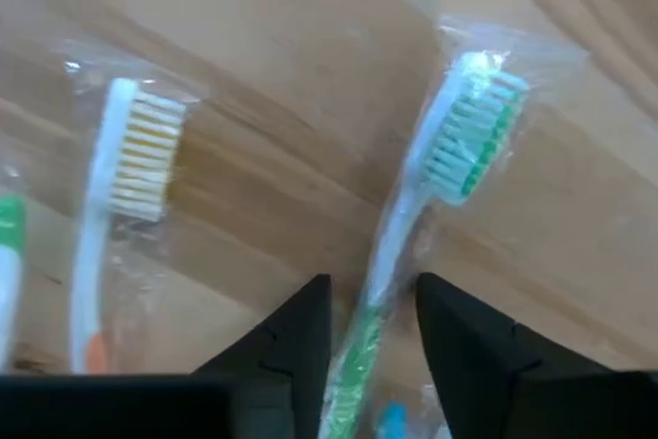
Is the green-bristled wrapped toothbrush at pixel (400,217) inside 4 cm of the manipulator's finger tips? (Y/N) Y.
